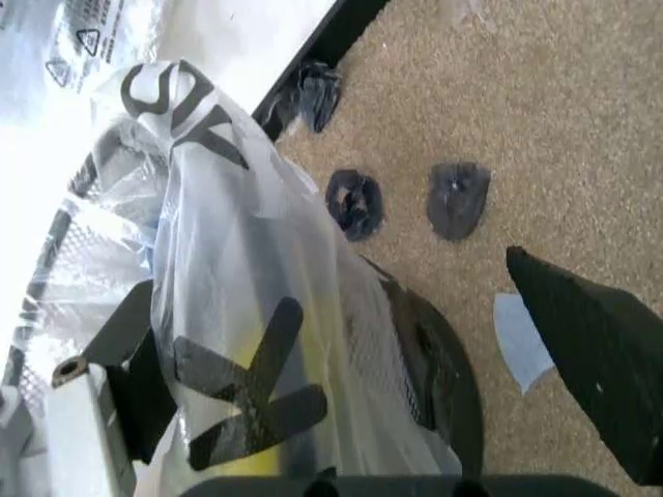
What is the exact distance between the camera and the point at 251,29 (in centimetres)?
38.5

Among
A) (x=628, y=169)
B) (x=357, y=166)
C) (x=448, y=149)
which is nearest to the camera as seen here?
(x=628, y=169)

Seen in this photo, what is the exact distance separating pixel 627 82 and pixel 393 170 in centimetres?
20.2

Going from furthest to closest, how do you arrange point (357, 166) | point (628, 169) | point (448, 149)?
point (357, 166) > point (448, 149) > point (628, 169)

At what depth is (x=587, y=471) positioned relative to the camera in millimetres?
247

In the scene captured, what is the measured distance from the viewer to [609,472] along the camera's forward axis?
239mm

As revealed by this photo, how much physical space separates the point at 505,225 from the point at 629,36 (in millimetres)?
142

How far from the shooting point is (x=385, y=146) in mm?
387

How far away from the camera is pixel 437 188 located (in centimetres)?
34.4

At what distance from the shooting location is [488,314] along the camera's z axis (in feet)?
0.99

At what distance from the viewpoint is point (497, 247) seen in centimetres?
30.3

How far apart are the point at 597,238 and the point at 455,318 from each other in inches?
4.72

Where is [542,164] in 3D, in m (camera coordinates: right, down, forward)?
(0.186, -0.056, 0.291)

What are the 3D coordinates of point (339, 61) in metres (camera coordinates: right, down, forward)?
(0.014, -0.186, 0.443)

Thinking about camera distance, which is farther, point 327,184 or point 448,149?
point 327,184

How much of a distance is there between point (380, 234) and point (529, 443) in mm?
198

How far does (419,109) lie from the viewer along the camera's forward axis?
36.8 cm

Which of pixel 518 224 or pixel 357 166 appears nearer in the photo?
pixel 518 224

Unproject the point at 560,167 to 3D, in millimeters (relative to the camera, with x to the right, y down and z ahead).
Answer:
(197, -52, 283)

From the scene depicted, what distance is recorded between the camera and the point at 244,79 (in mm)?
424

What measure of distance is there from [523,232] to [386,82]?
200mm

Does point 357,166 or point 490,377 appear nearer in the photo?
point 490,377
